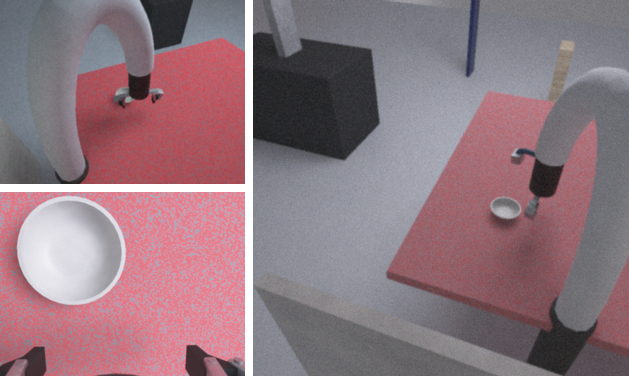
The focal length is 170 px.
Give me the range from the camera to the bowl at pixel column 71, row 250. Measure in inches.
5.8

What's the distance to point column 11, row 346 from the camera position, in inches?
6.3

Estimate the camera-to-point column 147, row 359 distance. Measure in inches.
6.9

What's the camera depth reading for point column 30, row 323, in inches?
6.2

